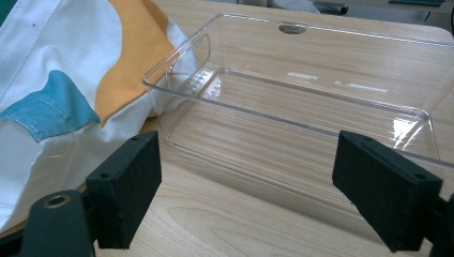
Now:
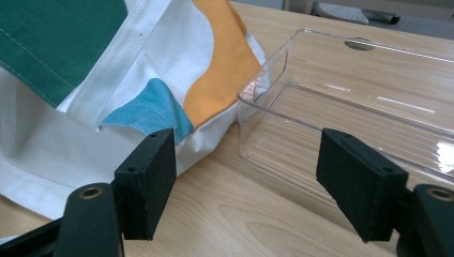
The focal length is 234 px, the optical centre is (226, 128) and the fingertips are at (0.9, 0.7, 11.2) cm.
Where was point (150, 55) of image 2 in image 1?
[60, 49]
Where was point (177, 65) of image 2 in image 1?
[88, 57]
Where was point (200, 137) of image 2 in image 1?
[112, 127]
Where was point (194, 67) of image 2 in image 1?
[106, 58]
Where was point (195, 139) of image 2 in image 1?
[105, 129]
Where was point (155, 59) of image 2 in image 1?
[66, 53]
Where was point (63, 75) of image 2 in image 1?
out of view
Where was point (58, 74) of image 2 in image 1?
out of view
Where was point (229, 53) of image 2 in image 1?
[139, 39]
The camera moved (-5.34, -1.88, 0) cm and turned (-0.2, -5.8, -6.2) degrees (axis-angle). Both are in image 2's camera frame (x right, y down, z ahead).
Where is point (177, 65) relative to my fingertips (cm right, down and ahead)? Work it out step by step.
Match in image 1: (88, 57)
Lens distortion: small
With the camera's turn undone = (88, 57) rotated by (0.2, 5.8, 6.2) degrees = (126, 47)
Shift in x = 126 − 177 = -51 px
Pixels from centre = 126 − 226 = -100 px
Depth = (focal length × move right − pixels from centre × move ahead) / shift = (234 × (-5.34) − (-100) × 0) / (-51) = (-1249.56 − 0) / (-51) = -1249.56 / (-51) = 24.5 cm
Right of the camera = (x − centre x) × depth / focal length = (177 − 226) × 24.5 / 234 = -5.1 cm
Down from the camera = (y − centre y) × depth / focal length = (65 − 128) × 24.5 / 234 = -6.6 cm
Offset = (right, down, depth) − fingertips = (-5.1, -6.6, 24.5) − (0.9, 0.7, 11.2) = (-6.0, -7.3, 13.3) cm
Between the fingers? no
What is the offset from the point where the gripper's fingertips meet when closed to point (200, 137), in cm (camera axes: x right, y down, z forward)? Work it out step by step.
Match in image 1: (112, 127)
Lens distortion: small
With the camera's turn undone = (112, 127) rotated by (0.2, 5.8, 6.2) degrees = (141, 116)
Shift in x = 141 − 200 = -59 px
Pixels from centre = 141 − 226 = -85 px
Depth = (focal length × move right − pixels from centre × move ahead) / shift = (234 × (-5.34) − (-85) × 0) / (-59) = (-1249.56 − 0) / (-59) = -1249.56 / (-59) = 21.2 cm
Right of the camera = (x − centre x) × depth / focal length = (200 − 226) × 21.2 / 234 = -2.4 cm
Down from the camera = (y − centre y) × depth / focal length = (137 − 128) × 21.2 / 234 = 0.8 cm
Offset = (right, down, depth) − fingertips = (-2.4, 0.8, 21.2) − (0.9, 0.7, 11.2) = (-3.3, 0.1, 10.0) cm
Between the fingers? no
